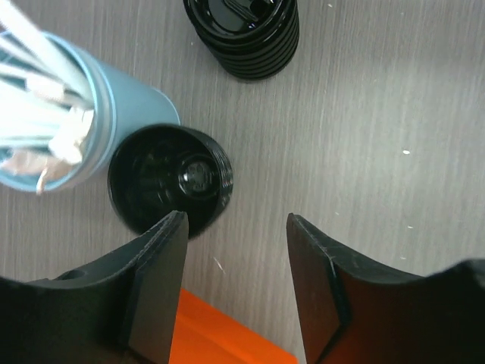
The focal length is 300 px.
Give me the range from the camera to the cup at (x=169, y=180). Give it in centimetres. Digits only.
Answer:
28.2
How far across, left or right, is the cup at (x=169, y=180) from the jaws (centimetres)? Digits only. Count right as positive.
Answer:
-6.6
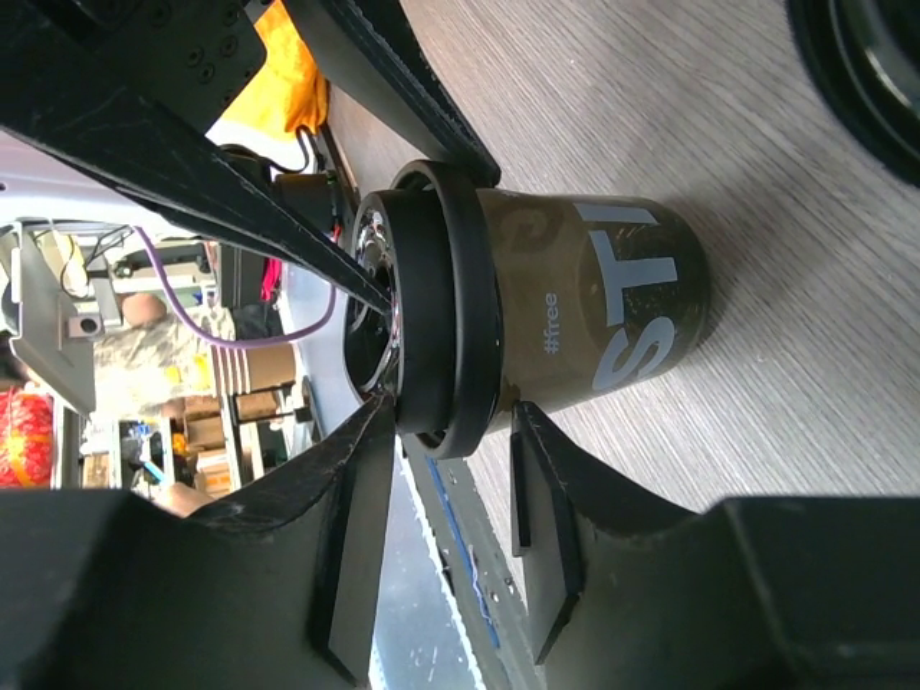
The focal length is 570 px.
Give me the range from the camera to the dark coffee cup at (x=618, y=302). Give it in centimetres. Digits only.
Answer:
15.7
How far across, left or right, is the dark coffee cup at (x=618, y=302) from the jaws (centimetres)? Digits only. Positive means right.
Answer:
4.6
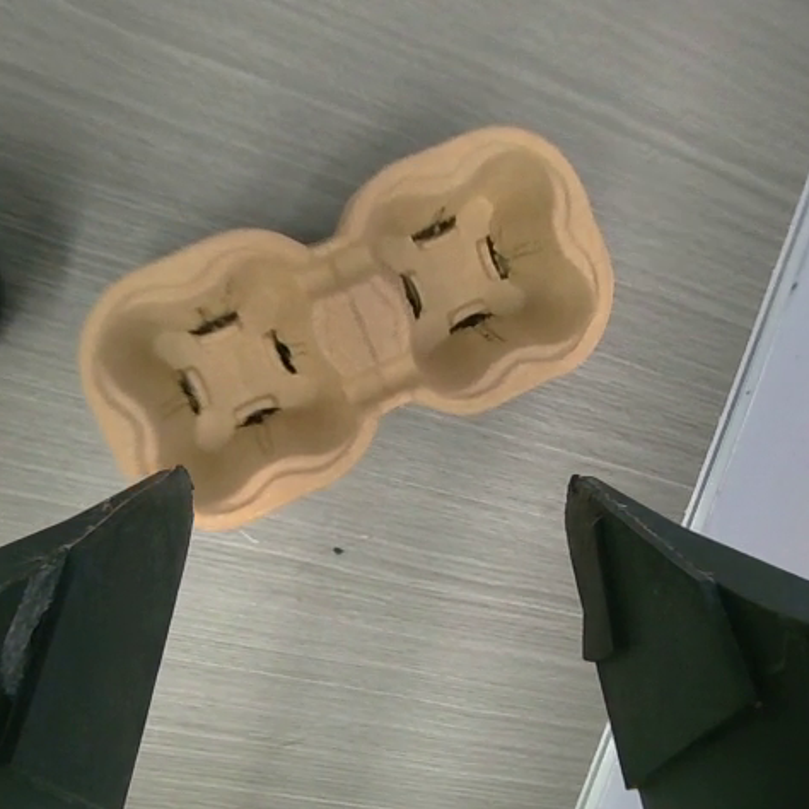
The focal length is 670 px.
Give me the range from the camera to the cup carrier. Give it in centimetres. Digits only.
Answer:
26.1
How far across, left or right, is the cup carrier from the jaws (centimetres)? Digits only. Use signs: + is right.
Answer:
-1.2
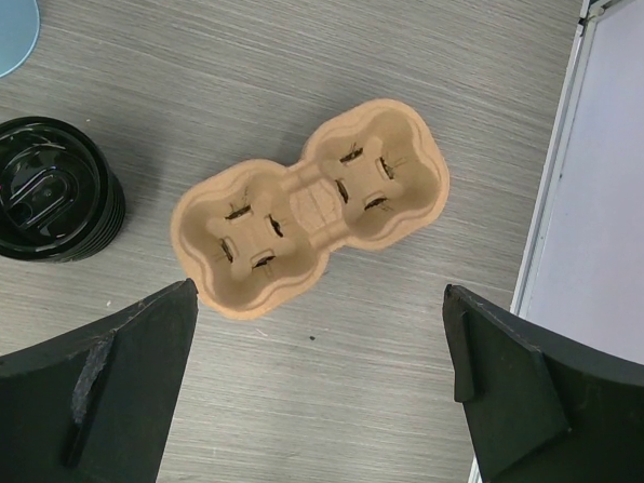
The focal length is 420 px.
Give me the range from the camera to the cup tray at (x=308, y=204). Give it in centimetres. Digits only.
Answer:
31.4
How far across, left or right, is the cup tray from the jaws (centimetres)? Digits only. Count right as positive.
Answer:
-1.1
